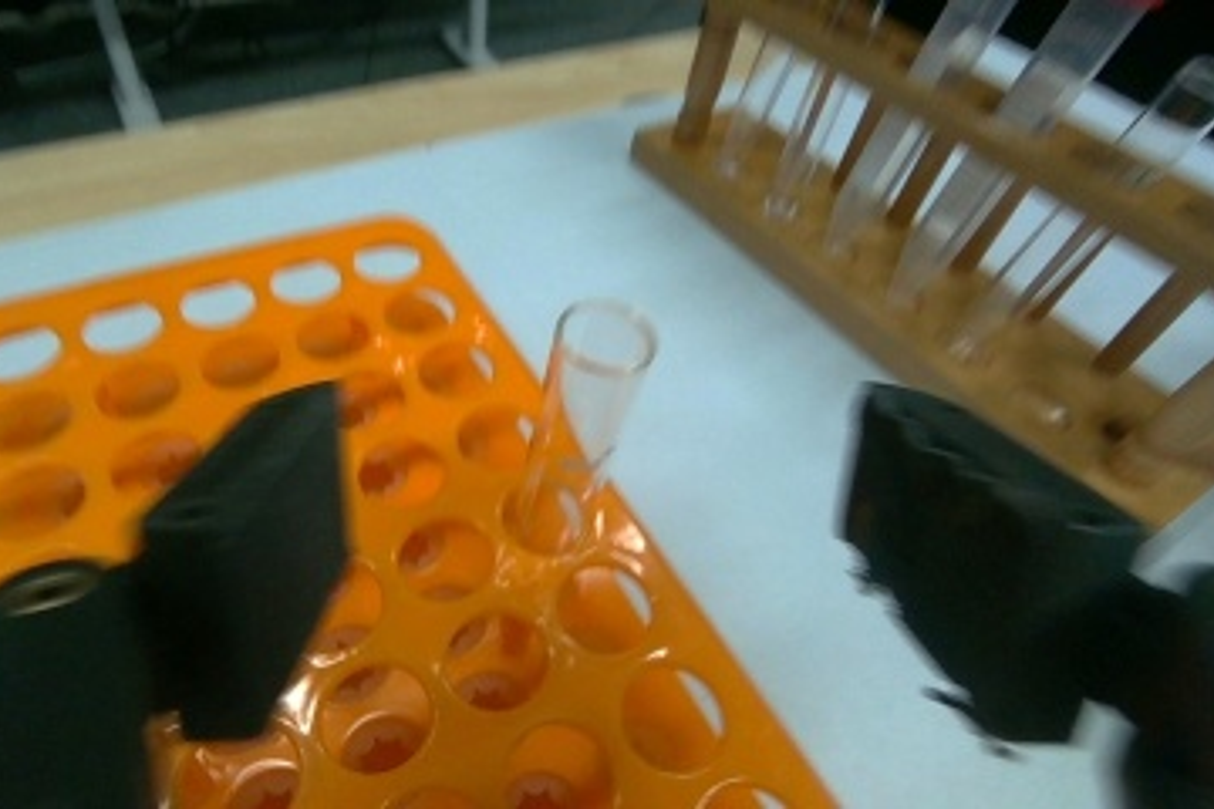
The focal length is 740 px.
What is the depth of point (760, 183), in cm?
30.7
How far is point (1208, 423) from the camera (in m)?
0.19
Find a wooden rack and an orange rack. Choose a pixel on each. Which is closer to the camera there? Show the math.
Wooden rack: at (1138, 436), depth ≈ 21.0 cm
Orange rack: at (521, 682), depth ≈ 13.2 cm
Comparison: 13.2 < 21.0
Closer: orange rack
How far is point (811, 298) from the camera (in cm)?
27.6
